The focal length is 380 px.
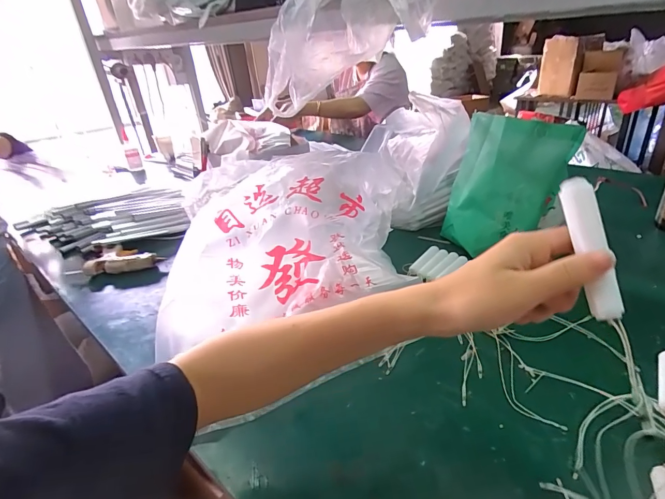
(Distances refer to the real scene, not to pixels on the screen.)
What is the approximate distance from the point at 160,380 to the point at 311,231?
1.044 feet

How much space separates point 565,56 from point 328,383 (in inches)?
94.32

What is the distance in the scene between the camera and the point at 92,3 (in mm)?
1896

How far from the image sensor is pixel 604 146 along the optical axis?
1842mm

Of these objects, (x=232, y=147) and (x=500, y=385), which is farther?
(x=232, y=147)

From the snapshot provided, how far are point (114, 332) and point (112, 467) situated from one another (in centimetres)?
40.6

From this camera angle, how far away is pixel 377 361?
0.48 m

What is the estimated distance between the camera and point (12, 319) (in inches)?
34.86

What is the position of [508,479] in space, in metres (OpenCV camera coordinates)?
(0.162, 0.211, 0.337)

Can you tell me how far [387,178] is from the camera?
591 mm

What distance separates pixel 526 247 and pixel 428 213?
0.58 m

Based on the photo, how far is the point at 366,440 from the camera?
399 mm

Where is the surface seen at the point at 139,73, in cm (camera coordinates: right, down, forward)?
(-119.1, -109.7, 248.3)

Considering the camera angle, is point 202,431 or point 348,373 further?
point 348,373

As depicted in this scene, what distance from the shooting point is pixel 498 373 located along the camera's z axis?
0.45 m

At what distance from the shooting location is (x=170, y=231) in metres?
0.90

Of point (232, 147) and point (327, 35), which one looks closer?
point (327, 35)

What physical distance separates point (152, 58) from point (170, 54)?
9.8 cm

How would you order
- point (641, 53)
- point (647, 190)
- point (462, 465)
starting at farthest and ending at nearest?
point (641, 53) > point (647, 190) > point (462, 465)

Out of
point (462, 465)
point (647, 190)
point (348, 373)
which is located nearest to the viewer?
point (462, 465)

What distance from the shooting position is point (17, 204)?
41.18 inches

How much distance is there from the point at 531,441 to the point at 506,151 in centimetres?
42.7

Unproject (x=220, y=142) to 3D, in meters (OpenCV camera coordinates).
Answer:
(-0.300, -0.292, 1.066)
